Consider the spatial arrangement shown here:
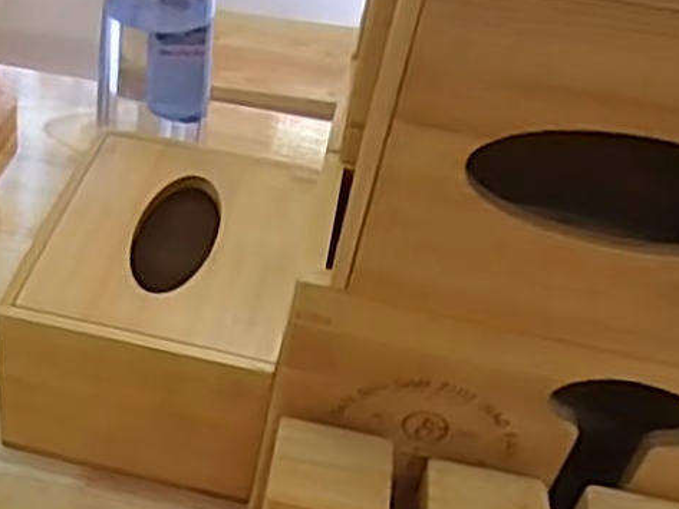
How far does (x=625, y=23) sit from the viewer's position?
287 millimetres

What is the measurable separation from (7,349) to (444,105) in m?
0.214

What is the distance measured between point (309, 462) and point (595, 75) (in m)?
0.165

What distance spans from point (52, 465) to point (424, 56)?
262 millimetres

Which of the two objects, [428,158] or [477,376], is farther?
[477,376]

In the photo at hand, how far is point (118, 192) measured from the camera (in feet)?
1.560

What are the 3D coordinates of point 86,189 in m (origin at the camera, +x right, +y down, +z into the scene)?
(-0.123, -0.032, 0.473)

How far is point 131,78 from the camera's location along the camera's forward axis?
55.0 cm

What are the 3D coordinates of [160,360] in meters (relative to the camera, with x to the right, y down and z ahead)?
(-0.074, 0.044, 0.403)

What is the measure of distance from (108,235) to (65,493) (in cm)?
12.0

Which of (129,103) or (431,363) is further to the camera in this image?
(129,103)

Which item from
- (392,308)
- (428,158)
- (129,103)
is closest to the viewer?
(428,158)

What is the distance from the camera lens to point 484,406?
0.376 meters

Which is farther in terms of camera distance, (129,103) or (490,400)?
(129,103)

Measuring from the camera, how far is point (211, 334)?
41.1 cm

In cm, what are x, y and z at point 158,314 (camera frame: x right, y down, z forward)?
(-7.7, 2.6, 41.3)

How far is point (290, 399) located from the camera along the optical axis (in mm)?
382

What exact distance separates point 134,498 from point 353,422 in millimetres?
119

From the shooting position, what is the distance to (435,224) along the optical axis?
0.326m

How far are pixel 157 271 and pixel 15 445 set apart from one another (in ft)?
0.350

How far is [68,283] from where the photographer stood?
0.413 metres

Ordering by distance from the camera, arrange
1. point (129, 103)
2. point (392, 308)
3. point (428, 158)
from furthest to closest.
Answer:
point (129, 103)
point (392, 308)
point (428, 158)

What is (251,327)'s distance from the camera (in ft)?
1.372
